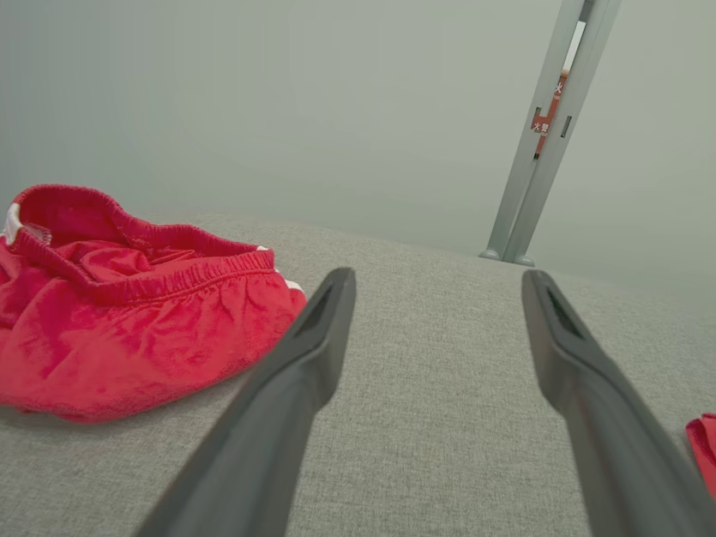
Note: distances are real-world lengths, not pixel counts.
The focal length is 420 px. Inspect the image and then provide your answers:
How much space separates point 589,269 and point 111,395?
75.7 cm

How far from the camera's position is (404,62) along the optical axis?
2.016ft

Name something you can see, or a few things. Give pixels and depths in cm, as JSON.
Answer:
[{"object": "grey metal post", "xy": [532, 199], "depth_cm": 68.7}]

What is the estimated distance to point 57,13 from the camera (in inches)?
25.96

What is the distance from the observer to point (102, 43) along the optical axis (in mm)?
672

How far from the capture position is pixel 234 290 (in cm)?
26.7

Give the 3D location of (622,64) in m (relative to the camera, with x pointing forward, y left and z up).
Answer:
(0.562, -0.392, 0.307)

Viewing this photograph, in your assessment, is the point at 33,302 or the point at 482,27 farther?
the point at 482,27

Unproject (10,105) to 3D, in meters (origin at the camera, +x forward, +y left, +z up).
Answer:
(0.742, 0.564, 0.266)

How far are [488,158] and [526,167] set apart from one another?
6.8cm

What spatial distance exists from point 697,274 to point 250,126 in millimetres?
849

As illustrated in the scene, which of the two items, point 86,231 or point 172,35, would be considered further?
point 172,35

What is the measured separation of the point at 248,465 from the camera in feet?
0.209

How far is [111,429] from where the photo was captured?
22.6cm

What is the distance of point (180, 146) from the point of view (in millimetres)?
734

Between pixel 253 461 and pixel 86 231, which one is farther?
pixel 86 231

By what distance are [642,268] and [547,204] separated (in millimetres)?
234

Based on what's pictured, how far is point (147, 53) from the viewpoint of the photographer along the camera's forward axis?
0.669 meters
